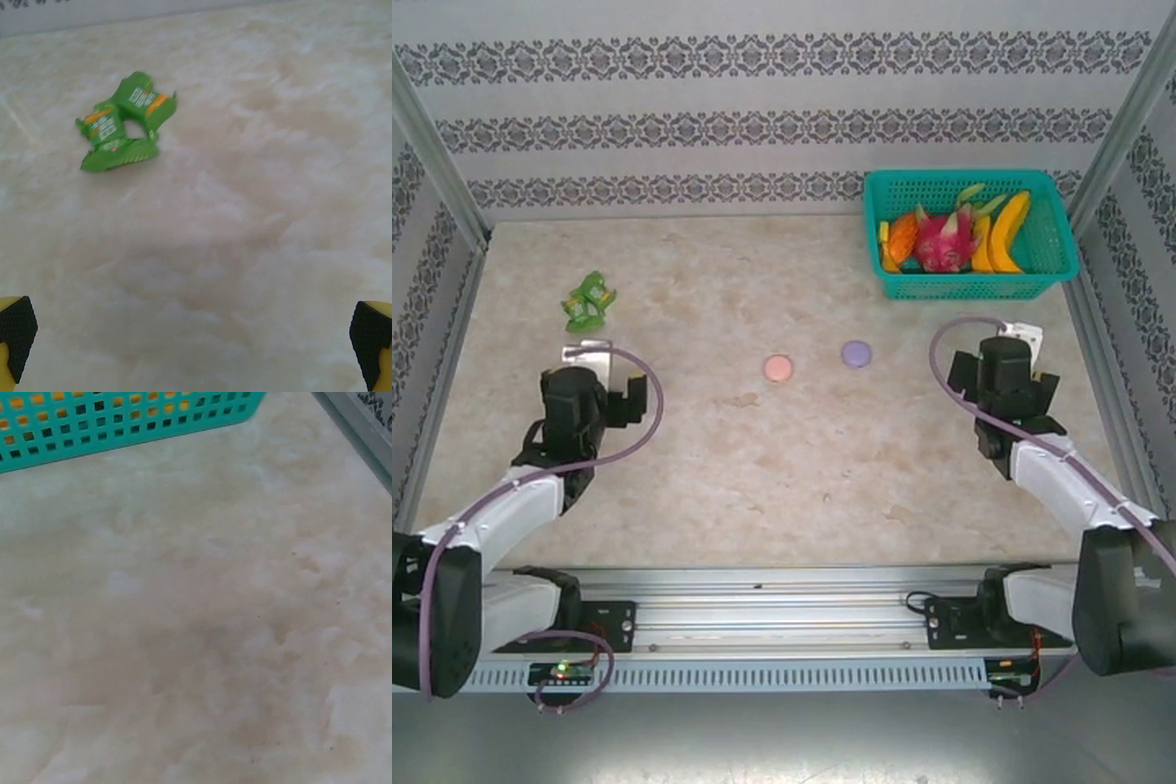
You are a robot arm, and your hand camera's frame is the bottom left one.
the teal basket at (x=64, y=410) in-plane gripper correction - Left: 2.9 inches; up: 2.3 inches
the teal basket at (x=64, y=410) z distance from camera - 9.7 inches
